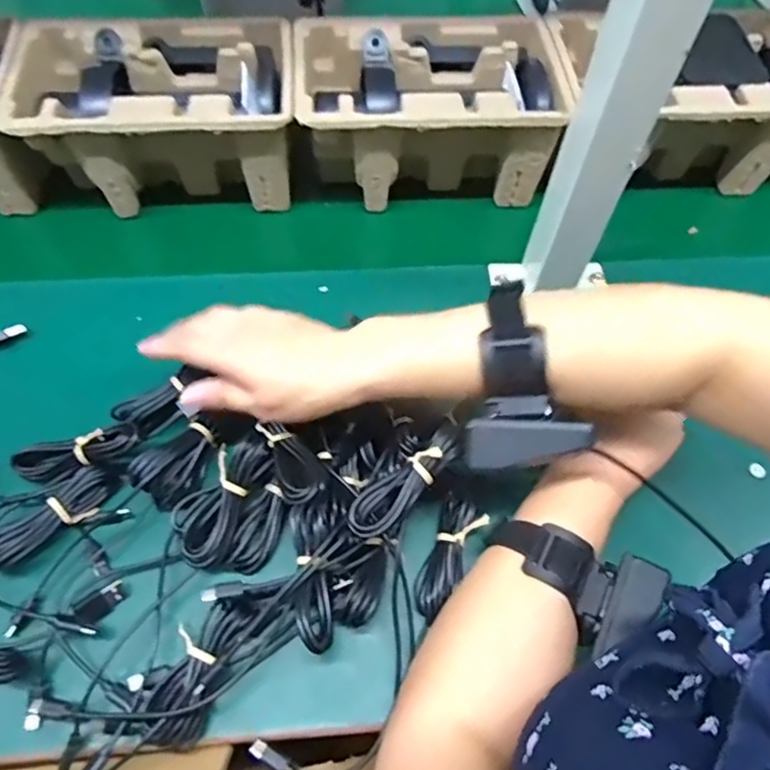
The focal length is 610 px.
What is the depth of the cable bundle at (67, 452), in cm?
40.2
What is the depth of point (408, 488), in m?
0.359
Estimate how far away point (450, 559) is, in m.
0.387
